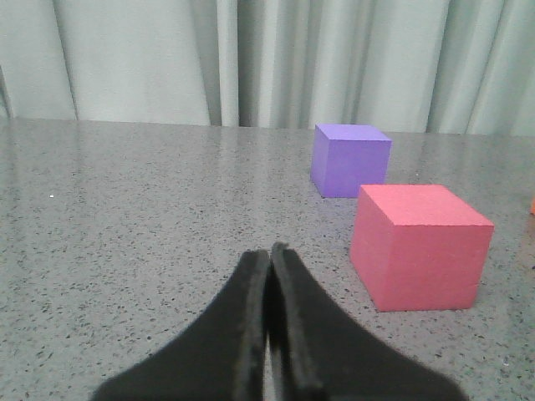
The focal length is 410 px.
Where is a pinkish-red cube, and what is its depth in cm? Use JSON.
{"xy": [420, 242], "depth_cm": 23.3}
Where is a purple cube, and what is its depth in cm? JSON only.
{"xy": [349, 154], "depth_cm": 38.7}
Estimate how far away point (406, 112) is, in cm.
66.5
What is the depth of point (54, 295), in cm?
24.6
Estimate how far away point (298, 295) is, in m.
0.09
